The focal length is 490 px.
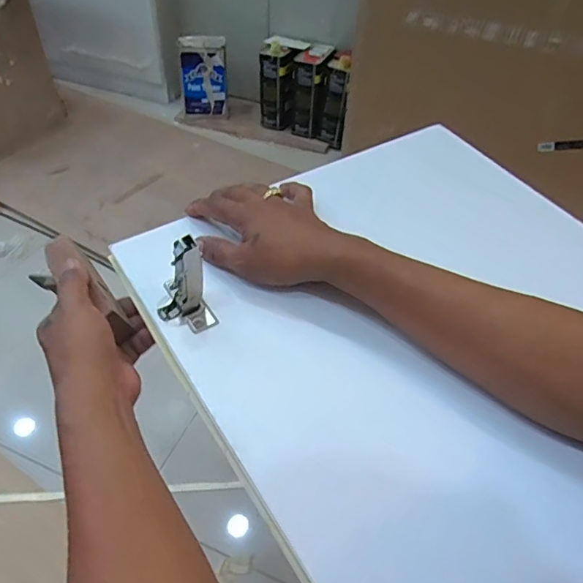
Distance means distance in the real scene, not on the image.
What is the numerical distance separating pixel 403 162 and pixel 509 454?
1.181ft

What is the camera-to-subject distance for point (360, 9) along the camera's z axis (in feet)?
4.528

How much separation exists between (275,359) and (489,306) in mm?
167

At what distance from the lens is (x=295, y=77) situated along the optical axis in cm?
151.2

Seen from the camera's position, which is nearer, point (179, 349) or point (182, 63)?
point (179, 349)

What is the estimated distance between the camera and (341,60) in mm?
1456

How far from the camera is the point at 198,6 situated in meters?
1.619

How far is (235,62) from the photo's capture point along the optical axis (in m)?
1.670

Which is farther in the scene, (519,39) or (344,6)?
(344,6)

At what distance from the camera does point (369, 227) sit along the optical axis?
2.018 ft

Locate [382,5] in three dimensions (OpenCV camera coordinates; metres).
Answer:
(0.224, -0.701, 1.217)

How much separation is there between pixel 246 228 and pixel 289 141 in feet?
4.167

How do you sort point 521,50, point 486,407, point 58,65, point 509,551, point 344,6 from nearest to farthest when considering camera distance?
point 509,551 → point 486,407 → point 521,50 → point 344,6 → point 58,65

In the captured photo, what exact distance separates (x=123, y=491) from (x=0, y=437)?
70.2 centimetres

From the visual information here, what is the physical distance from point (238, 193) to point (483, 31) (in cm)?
96.4

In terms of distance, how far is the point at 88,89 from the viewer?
6.002 feet

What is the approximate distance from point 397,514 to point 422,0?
1.226m

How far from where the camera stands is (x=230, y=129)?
5.473 ft

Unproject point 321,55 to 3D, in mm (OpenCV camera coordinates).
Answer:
(90, -708, 1490)

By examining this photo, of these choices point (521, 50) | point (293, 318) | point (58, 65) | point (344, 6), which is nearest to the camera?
point (293, 318)

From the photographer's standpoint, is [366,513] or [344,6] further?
[344,6]

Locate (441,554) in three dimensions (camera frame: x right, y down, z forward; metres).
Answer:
(0.095, 0.167, 0.313)

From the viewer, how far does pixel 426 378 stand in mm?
388
